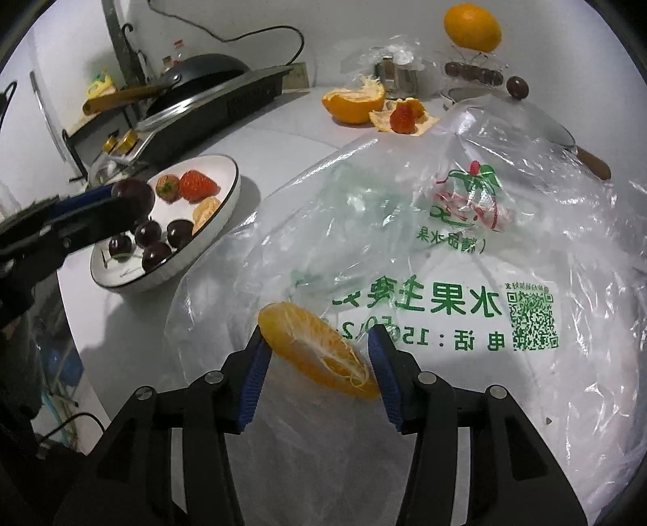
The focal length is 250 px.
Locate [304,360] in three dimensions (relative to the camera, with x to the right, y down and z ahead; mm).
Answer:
(-6, 40, 97)

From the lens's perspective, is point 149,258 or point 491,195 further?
point 149,258

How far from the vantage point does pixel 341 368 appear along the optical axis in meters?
0.095

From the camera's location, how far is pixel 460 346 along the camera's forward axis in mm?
118

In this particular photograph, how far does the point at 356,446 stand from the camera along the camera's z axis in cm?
9.6

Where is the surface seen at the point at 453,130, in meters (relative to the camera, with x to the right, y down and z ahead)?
(0.087, -0.087, 0.128)

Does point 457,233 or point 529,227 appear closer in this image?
point 529,227

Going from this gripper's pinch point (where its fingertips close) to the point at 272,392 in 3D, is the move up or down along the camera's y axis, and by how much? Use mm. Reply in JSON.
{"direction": "down", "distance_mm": 32}

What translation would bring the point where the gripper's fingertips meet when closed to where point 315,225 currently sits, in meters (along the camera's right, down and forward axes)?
(-0.004, -0.057, 0.003)

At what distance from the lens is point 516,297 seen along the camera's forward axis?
126mm

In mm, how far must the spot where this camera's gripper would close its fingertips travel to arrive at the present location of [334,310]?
20

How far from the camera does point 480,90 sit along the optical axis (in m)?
0.205

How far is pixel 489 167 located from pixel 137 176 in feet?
1.772

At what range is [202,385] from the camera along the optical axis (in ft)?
0.221

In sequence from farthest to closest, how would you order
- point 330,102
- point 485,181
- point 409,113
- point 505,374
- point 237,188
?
point 330,102 → point 409,113 → point 237,188 → point 485,181 → point 505,374

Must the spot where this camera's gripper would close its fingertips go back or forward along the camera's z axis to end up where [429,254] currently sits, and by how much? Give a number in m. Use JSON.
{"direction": "forward", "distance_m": 0.029}

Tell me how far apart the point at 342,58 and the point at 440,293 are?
0.587 metres

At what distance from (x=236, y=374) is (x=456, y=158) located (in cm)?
16.5

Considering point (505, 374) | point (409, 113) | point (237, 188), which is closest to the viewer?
point (505, 374)

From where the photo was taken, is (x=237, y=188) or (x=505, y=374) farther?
(x=237, y=188)

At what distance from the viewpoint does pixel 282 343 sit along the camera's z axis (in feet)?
0.321

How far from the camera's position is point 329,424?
10.5 cm

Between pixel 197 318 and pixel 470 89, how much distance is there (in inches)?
15.06

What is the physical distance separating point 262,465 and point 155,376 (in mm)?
94

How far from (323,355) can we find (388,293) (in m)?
0.067

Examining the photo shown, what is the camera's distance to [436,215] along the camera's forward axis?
15.0 cm

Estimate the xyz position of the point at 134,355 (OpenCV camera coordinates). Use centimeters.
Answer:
(-14.1, 7.0, 14.1)
